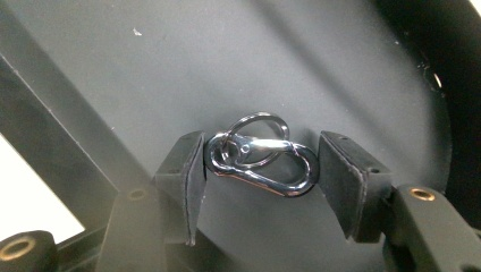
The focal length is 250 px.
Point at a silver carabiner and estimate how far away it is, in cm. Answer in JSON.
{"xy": [225, 166], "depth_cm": 9.4}
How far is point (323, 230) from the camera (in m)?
0.12
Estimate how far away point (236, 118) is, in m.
0.12
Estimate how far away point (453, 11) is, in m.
0.09
